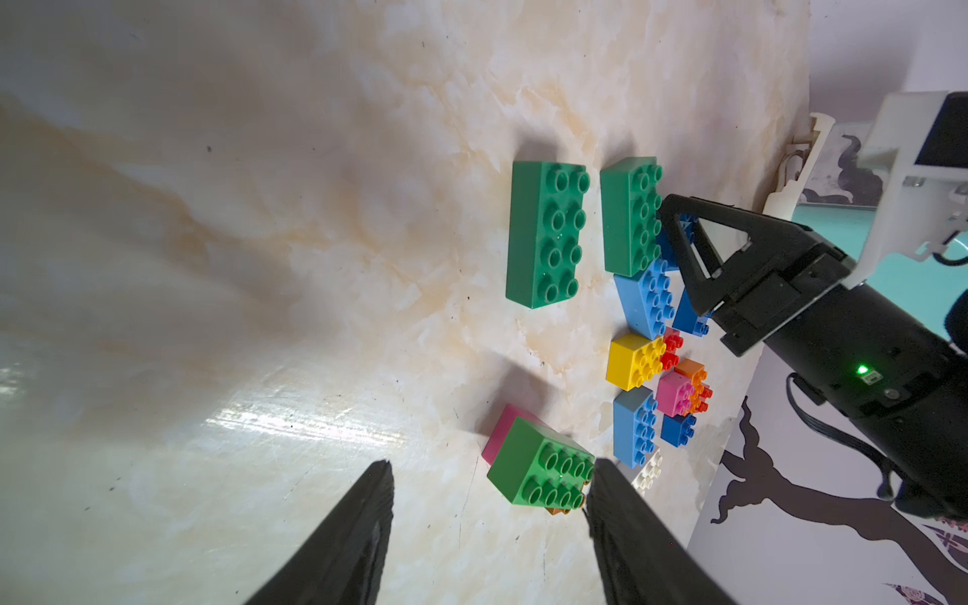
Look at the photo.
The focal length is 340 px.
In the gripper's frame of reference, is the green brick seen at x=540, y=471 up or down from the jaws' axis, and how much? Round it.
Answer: down by 6 cm
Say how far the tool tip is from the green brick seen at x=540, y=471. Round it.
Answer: 8 cm
